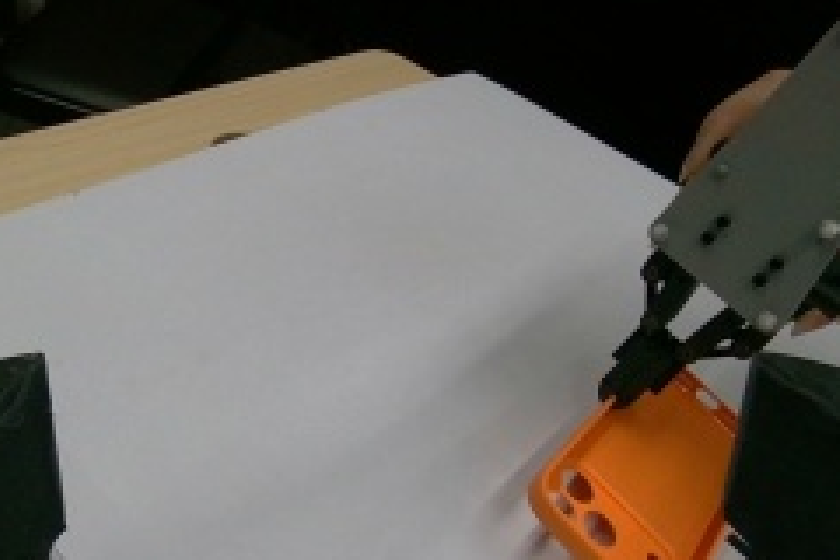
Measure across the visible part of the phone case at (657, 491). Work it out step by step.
Real size ≈ 7.7 cm
Opposite edges: (587, 421), (716, 550)
Apparent size = √((716 − 587)² + (550 − 421)²) = 182 px
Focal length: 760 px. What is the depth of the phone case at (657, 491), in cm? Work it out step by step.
Distance from the camera = focal length × real size / apparent size = 760 × 7.7 / 182 = 32.2 cm
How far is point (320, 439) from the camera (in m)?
0.338
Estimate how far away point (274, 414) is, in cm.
34.2
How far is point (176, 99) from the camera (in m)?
0.563
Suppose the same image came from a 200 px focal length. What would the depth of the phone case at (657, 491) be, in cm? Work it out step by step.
Distance from the camera = focal length × real size / apparent size = 200 × 7.7 / 182 = 8.5 cm
